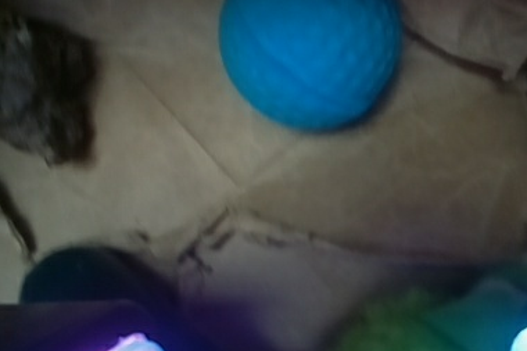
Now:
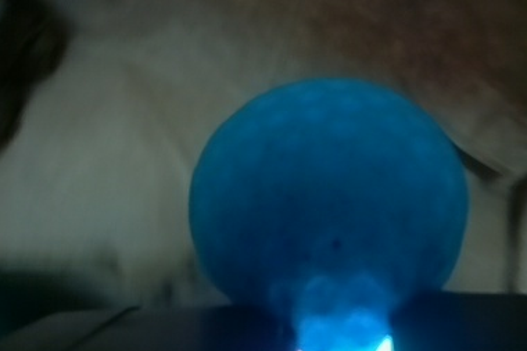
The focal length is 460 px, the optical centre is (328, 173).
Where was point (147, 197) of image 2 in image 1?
[162, 171]
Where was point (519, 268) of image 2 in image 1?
out of view
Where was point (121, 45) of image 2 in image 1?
[113, 42]
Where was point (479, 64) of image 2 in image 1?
out of view
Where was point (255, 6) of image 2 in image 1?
out of view
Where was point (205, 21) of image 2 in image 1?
out of view
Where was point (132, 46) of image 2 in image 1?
[123, 41]
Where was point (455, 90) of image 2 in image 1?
out of view
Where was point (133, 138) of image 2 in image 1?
[141, 121]
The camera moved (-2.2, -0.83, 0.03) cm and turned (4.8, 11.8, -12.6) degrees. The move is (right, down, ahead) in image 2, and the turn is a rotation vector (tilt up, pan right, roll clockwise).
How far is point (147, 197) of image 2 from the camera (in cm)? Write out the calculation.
In image 1: (162, 171)
Lens distortion: small
With the camera's turn undone = (162, 171) rotated by (-4.8, -11.8, 12.6) degrees = (46, 160)
Shift in x = 46 - 147 = -101 px
Pixels from centre = 46 - 328 = -282 px
Depth = (focal length * move right - pixels from centre * move ahead) / shift = (460 * (-2.2) - (-282) * 0.03) / (-101) = (-1012 - (-8.46)) / (-101) = -1003.54 / (-101) = 9.9 cm
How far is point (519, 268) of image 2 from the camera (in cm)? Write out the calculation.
In image 1: out of view, so can't triangulate
Depth by eye ~ 12.0 cm
